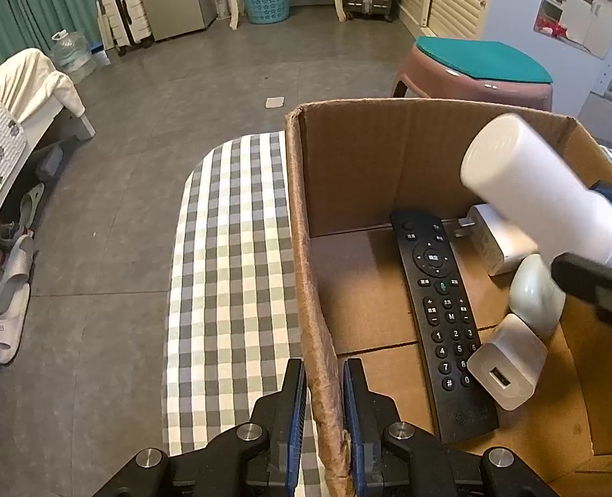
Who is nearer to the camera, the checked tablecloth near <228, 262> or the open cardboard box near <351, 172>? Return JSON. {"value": "open cardboard box"}
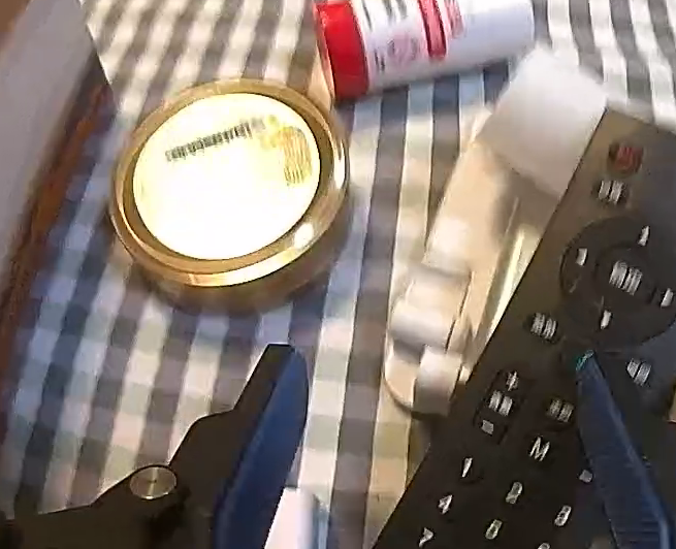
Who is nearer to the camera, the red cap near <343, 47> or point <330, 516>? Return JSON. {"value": "point <330, 516>"}
